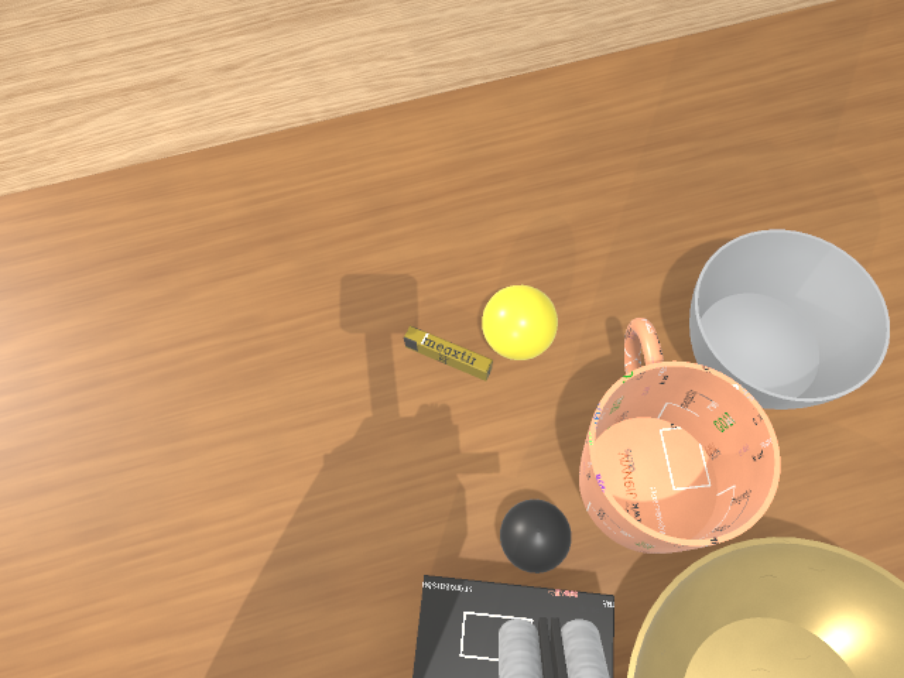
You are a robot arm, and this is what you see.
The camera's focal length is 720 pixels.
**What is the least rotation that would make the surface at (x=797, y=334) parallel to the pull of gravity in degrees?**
90

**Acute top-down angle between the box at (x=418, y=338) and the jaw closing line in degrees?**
24

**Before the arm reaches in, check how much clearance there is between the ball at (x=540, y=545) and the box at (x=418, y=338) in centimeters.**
8.2

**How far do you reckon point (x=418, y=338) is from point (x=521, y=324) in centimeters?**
6.9

